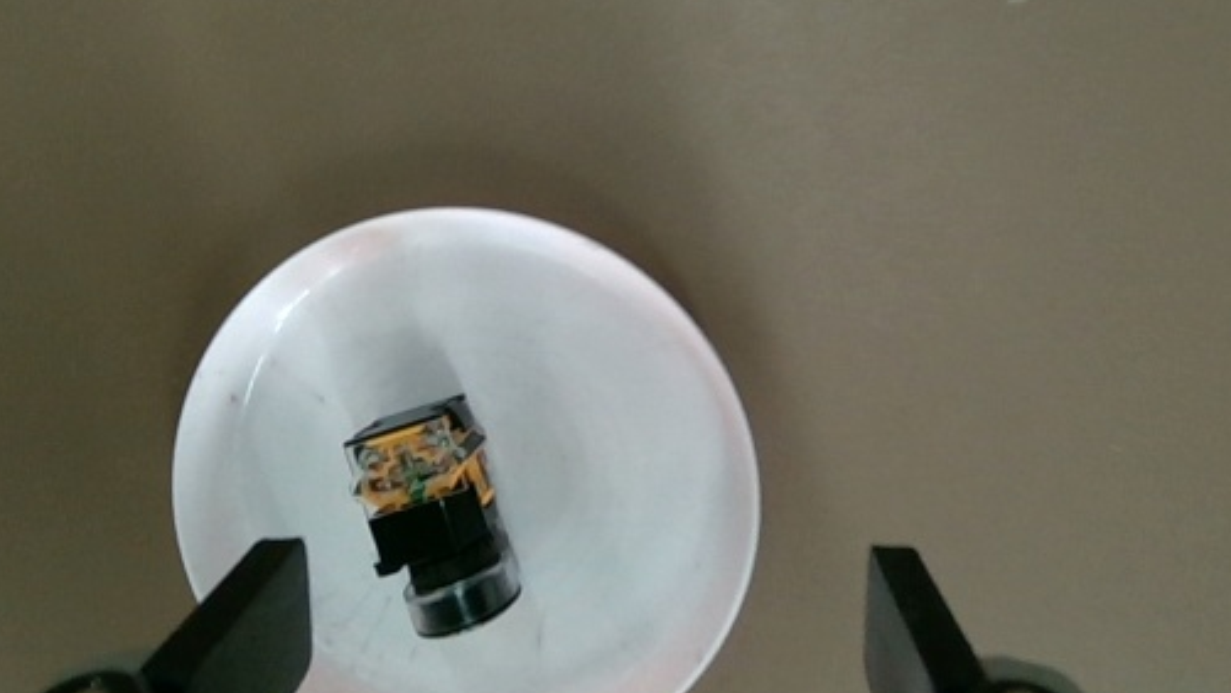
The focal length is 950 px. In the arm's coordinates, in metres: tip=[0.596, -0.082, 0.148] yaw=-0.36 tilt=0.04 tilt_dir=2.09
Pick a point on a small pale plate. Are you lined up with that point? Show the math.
Small pale plate: at (600, 396)
Going straight down, the gripper lands at: (636, 370)
Offset right in the picture ≈ -0.011 m
Offset up in the picture ≈ -0.010 m
Picture right, in the arm's axes = (cos(yaw), sin(yaw)) = (cos(-0.36), sin(-0.36)) = (0.936, -0.352)
Picture up, in the arm's axes = (-sin(yaw), cos(yaw)) = (0.352, 0.936)
Move = offset right · picture right + offset up · picture up = -0.011 · (0.936, -0.352) + (-0.010) · (0.352, 0.936) = (-0.014, -0.005) m
Goal = tip + move = (0.596, -0.082) + (-0.014, -0.005) = (0.582, -0.087) m
Length of the move = √((-0.014)² + (-0.005)²) = 0.015 m
Lined up (within 0.02 m)? 0.015 < 0.02, so yes
